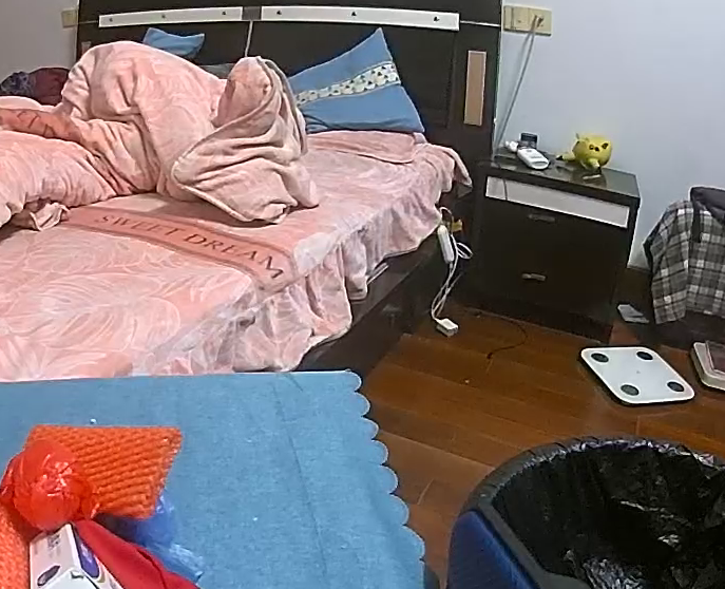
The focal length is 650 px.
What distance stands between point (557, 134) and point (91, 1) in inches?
85.45

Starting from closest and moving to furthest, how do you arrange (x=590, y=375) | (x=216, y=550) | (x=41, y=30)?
(x=216, y=550)
(x=590, y=375)
(x=41, y=30)

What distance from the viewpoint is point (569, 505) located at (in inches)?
21.24

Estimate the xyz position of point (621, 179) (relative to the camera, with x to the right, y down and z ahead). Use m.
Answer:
(0.853, -0.367, 1.968)

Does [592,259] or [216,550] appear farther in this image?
[592,259]

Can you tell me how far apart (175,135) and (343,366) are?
613mm

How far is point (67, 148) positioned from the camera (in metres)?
1.259

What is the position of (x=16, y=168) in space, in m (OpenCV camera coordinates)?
(-0.618, -0.242, 1.049)

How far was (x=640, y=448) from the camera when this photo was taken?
55.0cm

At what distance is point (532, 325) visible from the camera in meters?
2.023

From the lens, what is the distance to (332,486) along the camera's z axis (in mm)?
499

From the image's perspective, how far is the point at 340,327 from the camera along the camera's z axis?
1.299 meters

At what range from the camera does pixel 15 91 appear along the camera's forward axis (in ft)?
6.146

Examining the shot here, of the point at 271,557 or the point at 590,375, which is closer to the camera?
the point at 271,557

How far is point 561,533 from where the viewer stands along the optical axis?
529 mm

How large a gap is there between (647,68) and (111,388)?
2.056 m

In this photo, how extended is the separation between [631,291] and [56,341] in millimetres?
1926

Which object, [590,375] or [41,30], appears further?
[41,30]

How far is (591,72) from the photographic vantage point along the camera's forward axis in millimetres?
2062

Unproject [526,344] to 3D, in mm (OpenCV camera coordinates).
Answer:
(494, 140, 1901)

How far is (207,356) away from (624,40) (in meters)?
1.820

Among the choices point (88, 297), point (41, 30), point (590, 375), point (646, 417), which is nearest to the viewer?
point (88, 297)

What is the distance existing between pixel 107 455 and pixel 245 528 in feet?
0.408
